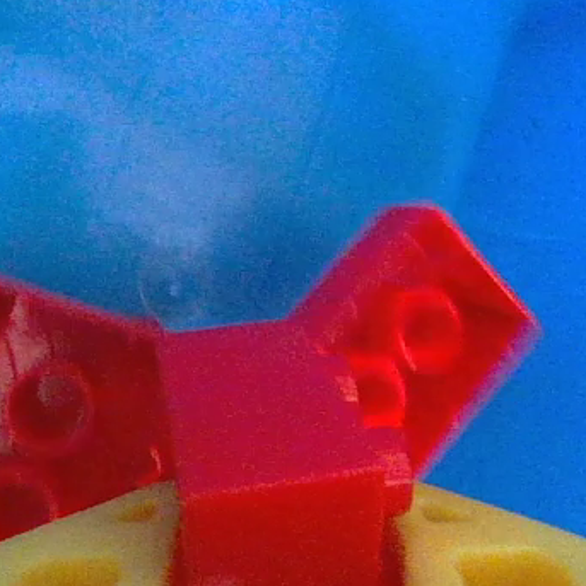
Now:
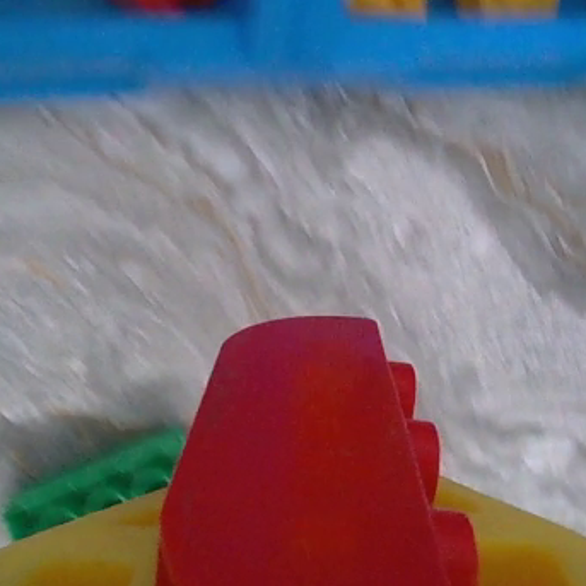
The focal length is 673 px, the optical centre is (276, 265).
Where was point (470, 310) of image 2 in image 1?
out of view
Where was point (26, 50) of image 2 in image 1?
out of view
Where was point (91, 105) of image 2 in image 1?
out of view
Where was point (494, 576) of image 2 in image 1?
on the gripper
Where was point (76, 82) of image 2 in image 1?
out of view
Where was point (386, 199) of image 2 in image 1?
out of view
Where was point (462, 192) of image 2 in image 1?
out of view
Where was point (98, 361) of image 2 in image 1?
out of view
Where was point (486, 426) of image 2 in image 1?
out of view
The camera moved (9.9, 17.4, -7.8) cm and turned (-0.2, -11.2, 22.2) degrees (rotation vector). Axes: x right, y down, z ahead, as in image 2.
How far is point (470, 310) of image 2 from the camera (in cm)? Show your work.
Same point in image 1: out of view, so can't triangulate
Depth ≈ 27.1 cm
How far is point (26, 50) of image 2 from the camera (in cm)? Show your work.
Same point in image 1: out of view, so can't triangulate
Depth ≈ 18.3 cm
